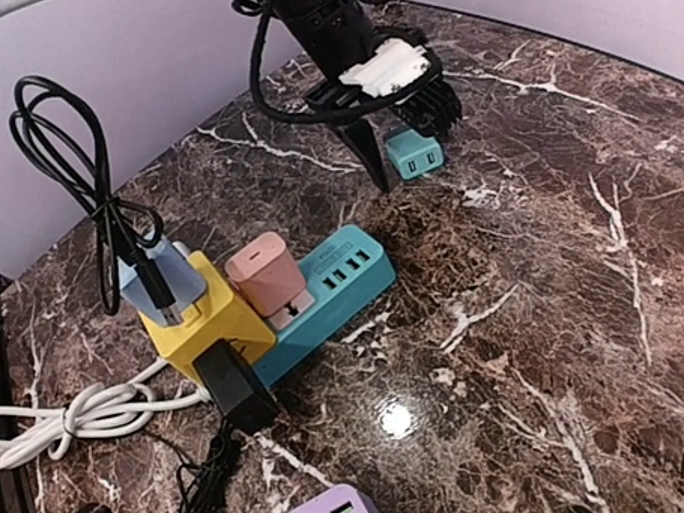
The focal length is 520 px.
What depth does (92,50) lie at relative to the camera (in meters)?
0.572

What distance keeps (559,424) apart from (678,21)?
1.339 feet

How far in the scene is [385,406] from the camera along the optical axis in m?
0.320

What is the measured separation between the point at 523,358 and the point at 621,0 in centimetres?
39.8

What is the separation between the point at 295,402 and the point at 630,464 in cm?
22.1

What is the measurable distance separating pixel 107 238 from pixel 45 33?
448mm

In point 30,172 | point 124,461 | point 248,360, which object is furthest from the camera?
point 30,172

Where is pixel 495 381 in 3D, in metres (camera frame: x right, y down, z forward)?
(0.096, 0.077, 0.305)

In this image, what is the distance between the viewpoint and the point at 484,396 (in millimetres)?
302

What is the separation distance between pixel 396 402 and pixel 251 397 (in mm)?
96

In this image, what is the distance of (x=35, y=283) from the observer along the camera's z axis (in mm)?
567

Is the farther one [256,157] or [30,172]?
[30,172]

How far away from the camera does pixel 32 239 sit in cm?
64.5

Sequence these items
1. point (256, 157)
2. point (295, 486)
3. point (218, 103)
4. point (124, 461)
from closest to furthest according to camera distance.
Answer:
point (295, 486)
point (124, 461)
point (256, 157)
point (218, 103)

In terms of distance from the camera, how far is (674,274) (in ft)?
0.992

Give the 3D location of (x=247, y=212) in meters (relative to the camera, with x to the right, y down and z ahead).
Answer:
(-0.092, -0.043, 0.496)

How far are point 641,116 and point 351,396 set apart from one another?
1.150ft

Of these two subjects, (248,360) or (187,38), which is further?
(187,38)

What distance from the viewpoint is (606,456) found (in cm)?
25.1

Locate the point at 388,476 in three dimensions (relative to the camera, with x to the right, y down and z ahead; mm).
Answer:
(28, 131, 290)

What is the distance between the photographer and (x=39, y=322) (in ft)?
1.683

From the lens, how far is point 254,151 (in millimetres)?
565

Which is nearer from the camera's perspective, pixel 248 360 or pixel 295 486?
pixel 295 486
